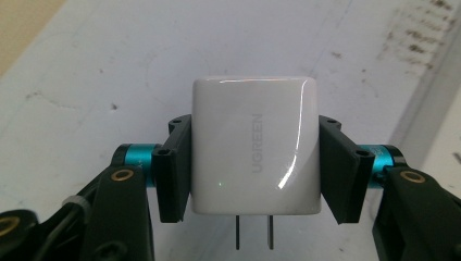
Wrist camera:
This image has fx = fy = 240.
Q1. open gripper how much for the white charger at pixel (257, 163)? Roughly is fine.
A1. About 5 cm.

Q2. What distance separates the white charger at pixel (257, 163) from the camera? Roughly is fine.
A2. Somewhere near 9 cm.

